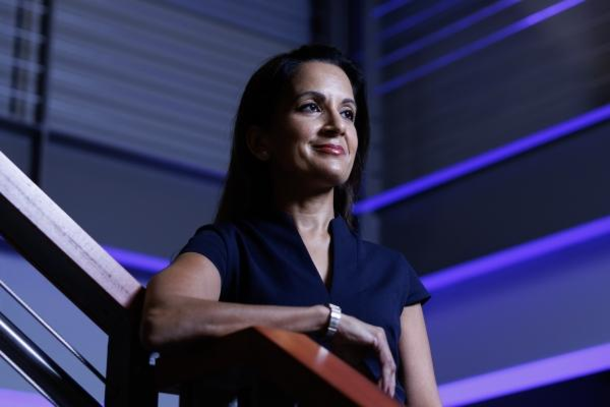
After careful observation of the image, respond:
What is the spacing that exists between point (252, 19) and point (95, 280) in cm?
672

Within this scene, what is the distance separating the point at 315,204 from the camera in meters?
3.78

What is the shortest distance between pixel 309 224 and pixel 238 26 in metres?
5.51

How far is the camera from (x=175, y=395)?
277cm

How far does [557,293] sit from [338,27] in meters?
2.29

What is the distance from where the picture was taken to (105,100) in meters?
8.34

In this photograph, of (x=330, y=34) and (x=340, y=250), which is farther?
(x=330, y=34)

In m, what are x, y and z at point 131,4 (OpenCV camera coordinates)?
(-0.65, -0.74, 8.66)

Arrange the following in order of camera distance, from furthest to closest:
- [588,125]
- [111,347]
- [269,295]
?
[588,125] → [269,295] → [111,347]

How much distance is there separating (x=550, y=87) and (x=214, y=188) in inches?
54.4

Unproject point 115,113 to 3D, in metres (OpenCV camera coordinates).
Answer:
(-0.68, -0.32, 8.36)

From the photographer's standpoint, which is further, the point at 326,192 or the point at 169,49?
the point at 169,49

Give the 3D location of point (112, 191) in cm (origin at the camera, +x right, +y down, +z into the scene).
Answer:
(-67, -4, 811)

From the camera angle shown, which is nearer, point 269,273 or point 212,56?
point 269,273

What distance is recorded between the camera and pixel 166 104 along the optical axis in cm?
866

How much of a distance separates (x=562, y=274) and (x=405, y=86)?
1773 millimetres

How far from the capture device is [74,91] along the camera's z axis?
8195mm

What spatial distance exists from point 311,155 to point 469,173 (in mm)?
4838

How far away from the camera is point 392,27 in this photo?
374 inches

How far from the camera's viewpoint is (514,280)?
8031 mm

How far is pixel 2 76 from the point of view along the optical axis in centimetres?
791

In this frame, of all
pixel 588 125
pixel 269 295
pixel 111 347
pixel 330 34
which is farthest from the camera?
pixel 330 34

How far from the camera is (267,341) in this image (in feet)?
7.53
